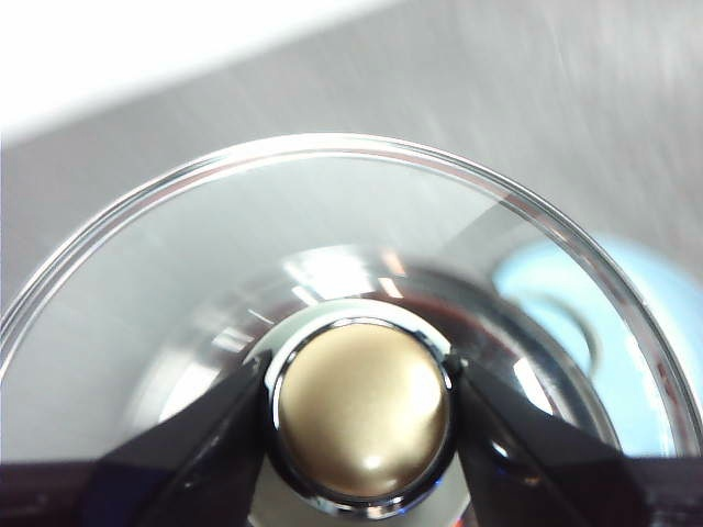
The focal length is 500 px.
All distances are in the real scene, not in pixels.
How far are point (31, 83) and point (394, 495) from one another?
631mm

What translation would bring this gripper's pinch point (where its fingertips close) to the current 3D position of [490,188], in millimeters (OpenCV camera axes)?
(56, -60, 83)

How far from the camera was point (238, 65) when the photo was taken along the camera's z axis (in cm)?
65.9

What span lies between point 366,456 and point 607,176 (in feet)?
1.77

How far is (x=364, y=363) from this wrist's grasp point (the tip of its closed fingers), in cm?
2.7

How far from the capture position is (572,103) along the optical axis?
0.62 meters

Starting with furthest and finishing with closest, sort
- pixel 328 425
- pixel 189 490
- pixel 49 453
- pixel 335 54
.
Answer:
pixel 335 54, pixel 49 453, pixel 328 425, pixel 189 490

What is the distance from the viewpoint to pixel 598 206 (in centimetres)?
52.0

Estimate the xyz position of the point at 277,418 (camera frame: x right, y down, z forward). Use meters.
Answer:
(-0.017, 0.032, 0.104)

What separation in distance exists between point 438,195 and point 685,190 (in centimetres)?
26.3

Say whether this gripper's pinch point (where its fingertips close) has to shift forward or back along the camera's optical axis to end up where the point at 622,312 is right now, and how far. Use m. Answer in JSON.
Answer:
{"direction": "forward", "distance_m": 0.038}

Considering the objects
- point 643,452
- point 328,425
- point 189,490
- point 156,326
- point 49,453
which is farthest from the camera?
point 156,326

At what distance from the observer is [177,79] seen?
25.18 inches

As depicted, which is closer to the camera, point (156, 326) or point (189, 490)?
point (189, 490)

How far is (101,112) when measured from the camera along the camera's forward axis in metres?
0.60

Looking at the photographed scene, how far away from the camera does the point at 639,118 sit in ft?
1.97

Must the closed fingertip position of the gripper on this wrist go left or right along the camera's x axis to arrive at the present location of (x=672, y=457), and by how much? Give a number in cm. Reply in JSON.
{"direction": "right", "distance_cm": 3.6}

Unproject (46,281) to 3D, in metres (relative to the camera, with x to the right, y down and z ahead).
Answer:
(-0.107, 0.006, 0.171)

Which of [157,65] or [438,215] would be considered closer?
[438,215]

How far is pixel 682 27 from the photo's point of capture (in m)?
0.71

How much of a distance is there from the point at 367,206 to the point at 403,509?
0.43m

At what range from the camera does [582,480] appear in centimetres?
6.5

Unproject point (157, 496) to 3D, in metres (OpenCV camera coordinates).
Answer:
(-0.028, 0.032, 0.069)

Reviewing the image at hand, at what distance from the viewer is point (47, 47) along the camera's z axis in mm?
531

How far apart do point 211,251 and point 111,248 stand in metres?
0.10

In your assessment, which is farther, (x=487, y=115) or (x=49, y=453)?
(x=487, y=115)

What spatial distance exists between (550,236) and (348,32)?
1.990 feet
